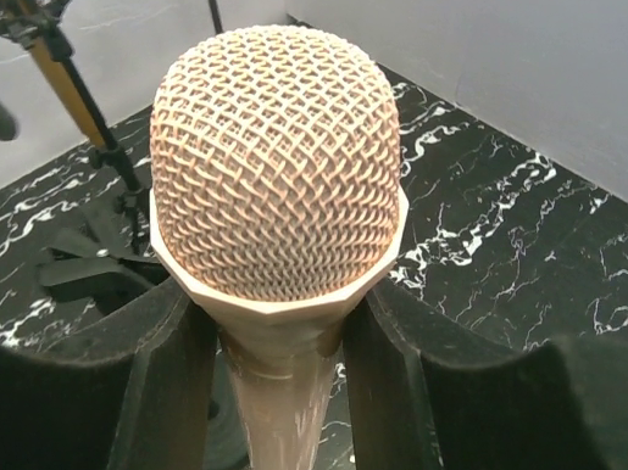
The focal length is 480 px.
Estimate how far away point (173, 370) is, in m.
0.08
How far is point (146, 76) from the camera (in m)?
0.82
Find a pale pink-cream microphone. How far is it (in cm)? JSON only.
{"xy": [278, 212], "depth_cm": 7.3}
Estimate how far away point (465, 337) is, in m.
0.08
